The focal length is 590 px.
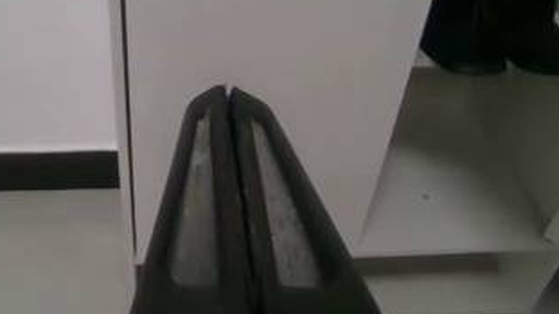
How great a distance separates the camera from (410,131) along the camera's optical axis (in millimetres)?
841

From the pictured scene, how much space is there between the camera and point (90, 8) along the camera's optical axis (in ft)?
2.251

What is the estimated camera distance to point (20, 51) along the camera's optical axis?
701mm

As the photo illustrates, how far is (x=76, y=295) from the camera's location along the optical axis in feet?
2.406

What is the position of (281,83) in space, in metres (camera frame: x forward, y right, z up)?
(0.487, -0.001, 0.060)

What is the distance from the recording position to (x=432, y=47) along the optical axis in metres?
0.600

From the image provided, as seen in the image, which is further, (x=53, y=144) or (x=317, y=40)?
(x=53, y=144)

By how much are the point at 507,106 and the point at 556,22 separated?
0.490ft

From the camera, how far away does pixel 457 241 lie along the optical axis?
707mm

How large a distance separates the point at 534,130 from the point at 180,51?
0.488 m

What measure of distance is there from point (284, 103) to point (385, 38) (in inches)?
3.71

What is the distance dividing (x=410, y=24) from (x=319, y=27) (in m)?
0.074

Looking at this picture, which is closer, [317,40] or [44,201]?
[317,40]

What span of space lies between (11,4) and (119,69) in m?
0.321

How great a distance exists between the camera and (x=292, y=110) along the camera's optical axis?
507 millimetres

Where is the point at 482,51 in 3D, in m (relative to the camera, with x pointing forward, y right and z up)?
(0.592, 0.188, 0.101)

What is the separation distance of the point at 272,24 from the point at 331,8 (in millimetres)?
46

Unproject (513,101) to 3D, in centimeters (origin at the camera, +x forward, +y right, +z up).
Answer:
(79.6, 28.7, 7.1)

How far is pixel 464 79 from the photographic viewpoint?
0.864 m

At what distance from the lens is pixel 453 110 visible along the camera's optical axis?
879mm
